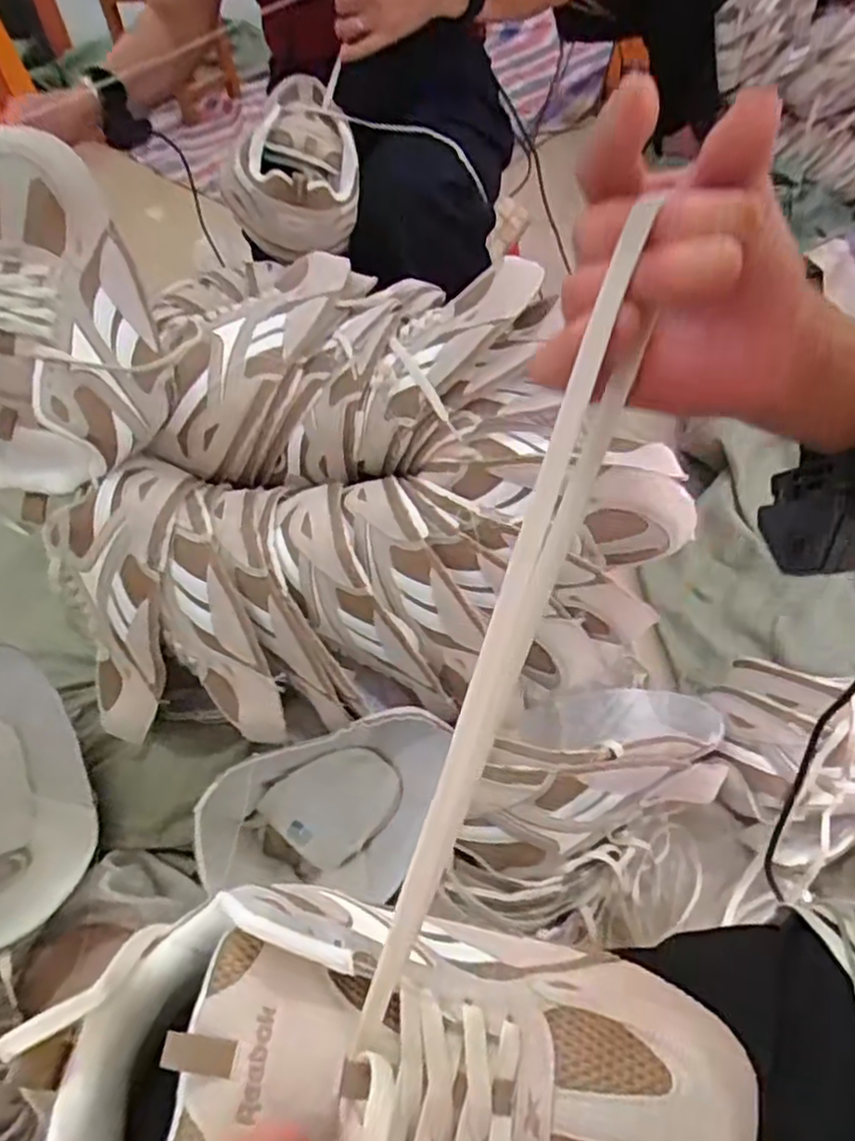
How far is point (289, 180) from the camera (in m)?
0.76
